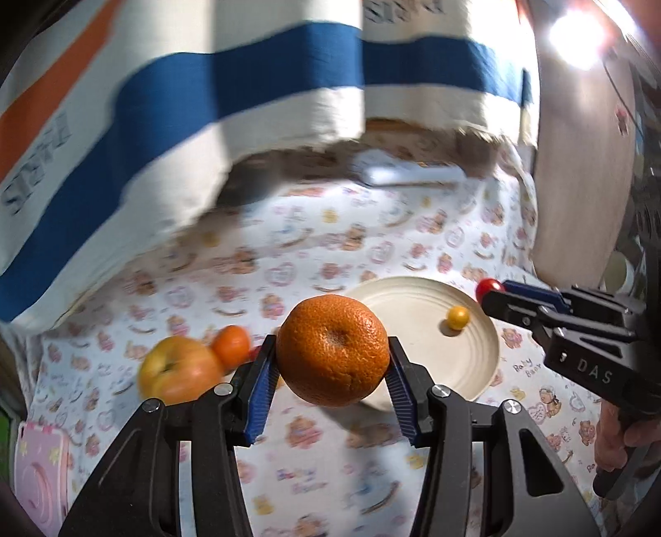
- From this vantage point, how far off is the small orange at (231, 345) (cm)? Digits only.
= 23.7
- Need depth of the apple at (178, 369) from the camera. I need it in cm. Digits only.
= 16.9
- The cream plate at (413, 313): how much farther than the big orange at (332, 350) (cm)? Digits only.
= 20.6
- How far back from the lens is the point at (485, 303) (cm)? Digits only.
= 14.3
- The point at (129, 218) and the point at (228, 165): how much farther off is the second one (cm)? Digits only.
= 4.8
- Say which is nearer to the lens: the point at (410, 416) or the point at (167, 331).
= point at (410, 416)
